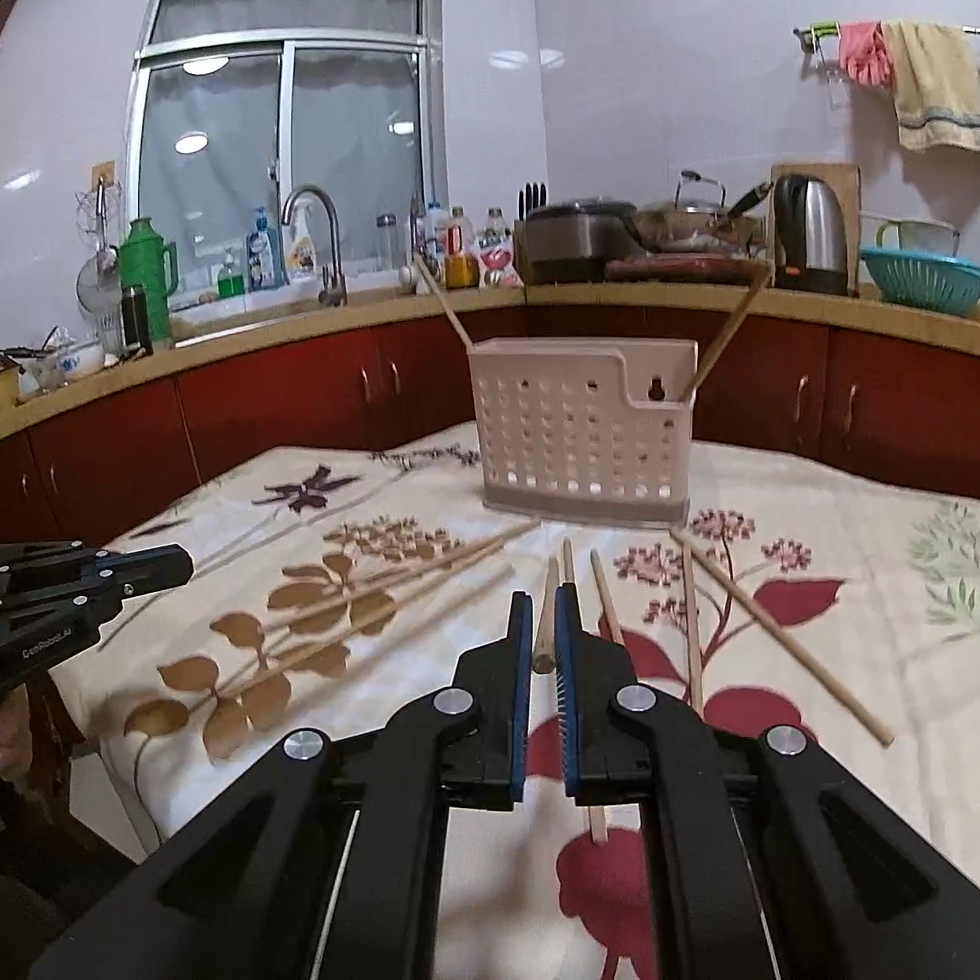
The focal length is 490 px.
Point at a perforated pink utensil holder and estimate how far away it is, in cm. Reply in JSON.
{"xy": [583, 426], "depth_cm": 37.4}
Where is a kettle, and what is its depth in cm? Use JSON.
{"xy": [810, 241], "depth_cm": 66.4}
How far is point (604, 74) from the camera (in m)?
1.228
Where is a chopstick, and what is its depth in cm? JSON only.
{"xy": [709, 565], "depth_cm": 32.9}
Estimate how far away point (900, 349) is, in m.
0.492
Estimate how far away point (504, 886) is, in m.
0.140
